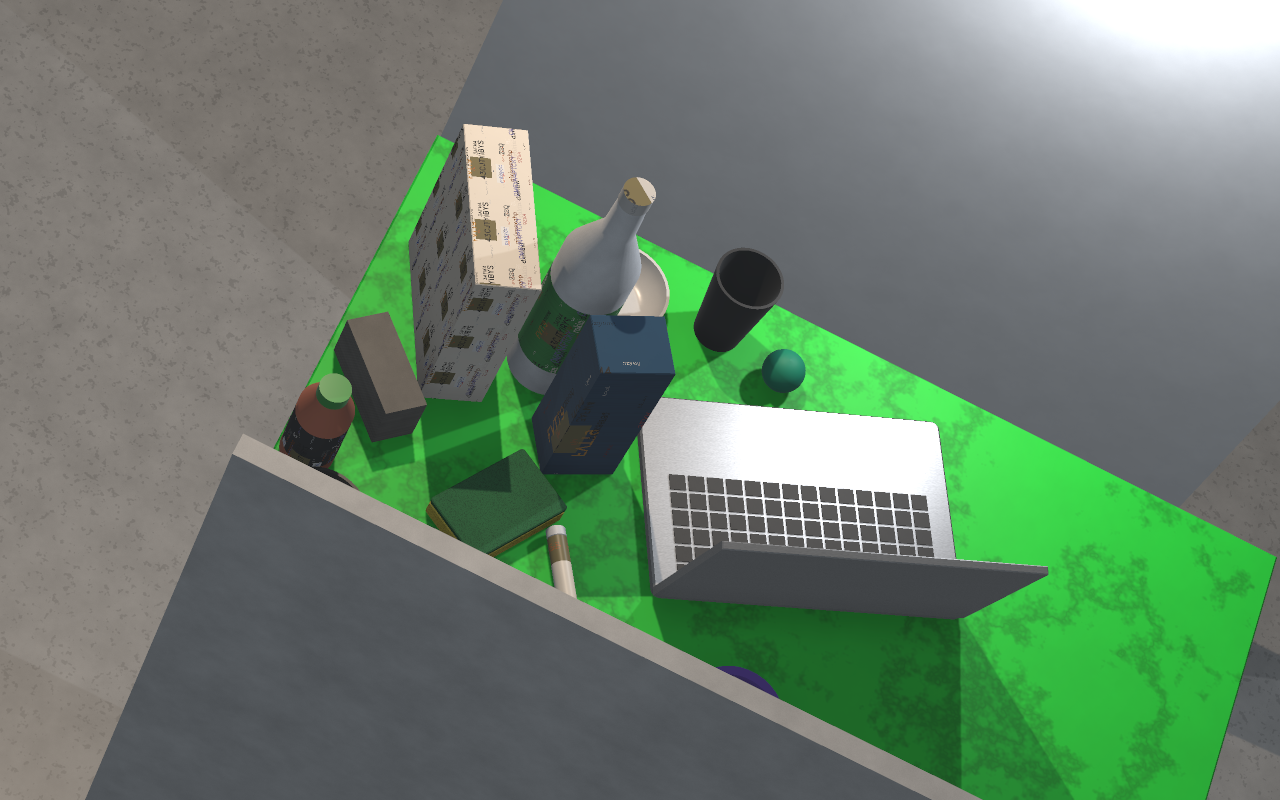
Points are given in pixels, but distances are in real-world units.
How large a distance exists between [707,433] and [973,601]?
30.3cm

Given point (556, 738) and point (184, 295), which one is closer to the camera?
point (556, 738)

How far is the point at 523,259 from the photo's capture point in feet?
9.810

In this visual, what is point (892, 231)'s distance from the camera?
12.094 ft

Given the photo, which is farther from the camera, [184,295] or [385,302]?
[184,295]

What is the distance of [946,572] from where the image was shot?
3002 millimetres

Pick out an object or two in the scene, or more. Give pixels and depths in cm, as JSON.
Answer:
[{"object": "box", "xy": [474, 263], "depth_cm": 297.2}]

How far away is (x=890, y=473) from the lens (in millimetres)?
3238

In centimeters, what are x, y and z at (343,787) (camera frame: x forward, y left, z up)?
(285.4, 25.3, -33.1)

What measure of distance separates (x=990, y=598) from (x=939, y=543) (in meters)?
0.126

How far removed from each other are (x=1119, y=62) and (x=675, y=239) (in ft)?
2.169

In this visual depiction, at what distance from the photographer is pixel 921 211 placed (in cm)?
364.4

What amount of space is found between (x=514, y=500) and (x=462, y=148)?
1.073 feet

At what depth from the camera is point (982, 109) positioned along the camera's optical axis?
11.435ft

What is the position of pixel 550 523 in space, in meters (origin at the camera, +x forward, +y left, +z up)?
(3.098, 0.083, -0.115)

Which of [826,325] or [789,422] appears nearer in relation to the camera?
[789,422]

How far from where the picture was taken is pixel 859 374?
330.1 cm

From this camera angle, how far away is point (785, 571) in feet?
9.837
